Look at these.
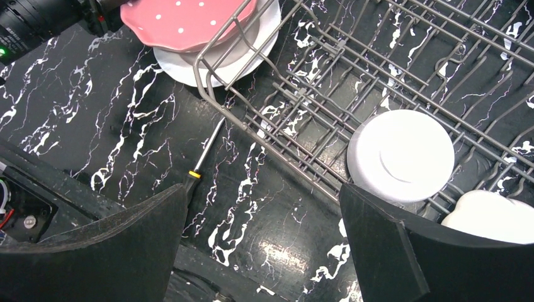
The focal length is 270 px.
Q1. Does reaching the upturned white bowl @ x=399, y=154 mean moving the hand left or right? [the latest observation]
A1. Right.

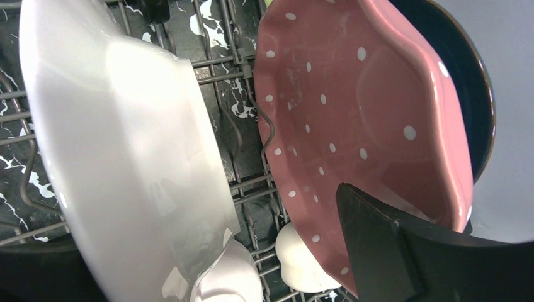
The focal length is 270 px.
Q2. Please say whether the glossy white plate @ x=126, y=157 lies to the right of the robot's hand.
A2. no

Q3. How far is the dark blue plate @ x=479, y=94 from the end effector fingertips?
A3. My estimate: 124 mm.

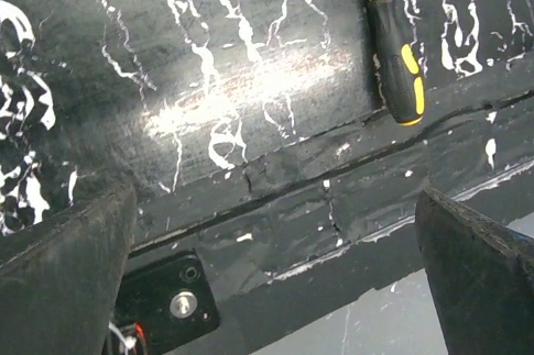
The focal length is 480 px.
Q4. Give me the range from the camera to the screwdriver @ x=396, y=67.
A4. Estimated at 349 mm.

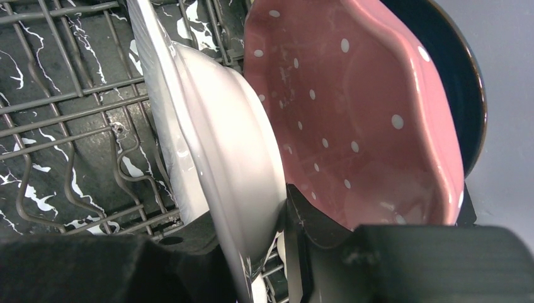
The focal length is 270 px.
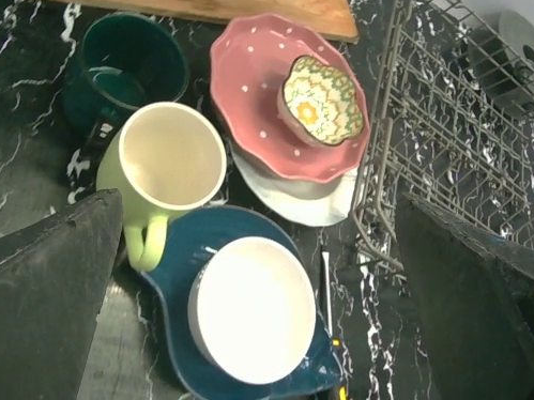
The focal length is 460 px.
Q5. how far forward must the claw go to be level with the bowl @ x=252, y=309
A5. Around 53 mm forward.

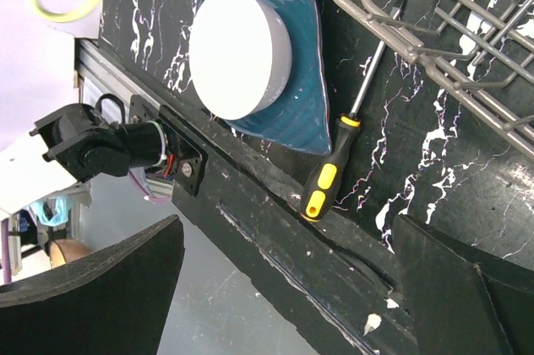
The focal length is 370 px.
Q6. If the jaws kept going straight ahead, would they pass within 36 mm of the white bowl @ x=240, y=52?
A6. no

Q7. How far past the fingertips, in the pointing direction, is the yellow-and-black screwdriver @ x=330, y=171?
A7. Approximately 122 mm.

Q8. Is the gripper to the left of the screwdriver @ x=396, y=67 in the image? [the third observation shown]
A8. yes

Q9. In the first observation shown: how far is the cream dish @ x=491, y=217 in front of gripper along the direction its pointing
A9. 37 mm from the fingertips.

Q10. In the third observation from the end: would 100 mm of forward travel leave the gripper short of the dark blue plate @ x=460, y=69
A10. no

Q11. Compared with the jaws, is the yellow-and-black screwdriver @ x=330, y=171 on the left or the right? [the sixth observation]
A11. Going by the photo, right.

